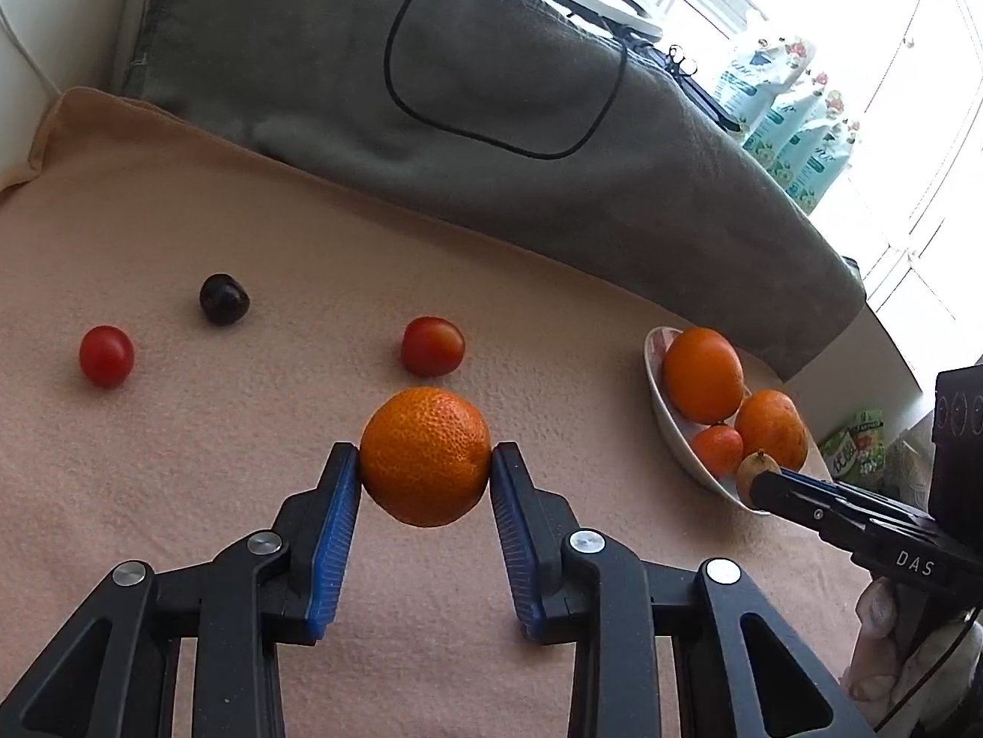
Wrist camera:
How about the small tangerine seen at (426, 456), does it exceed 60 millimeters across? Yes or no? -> No.
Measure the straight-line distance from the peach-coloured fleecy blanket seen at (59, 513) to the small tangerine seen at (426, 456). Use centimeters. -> I'd say 13.3 centimeters.
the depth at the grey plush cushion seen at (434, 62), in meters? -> 0.259 meters from the camera.
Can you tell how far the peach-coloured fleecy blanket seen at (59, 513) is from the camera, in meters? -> Its depth is about 0.114 meters.
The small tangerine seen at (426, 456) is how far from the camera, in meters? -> Close to 0.107 meters.
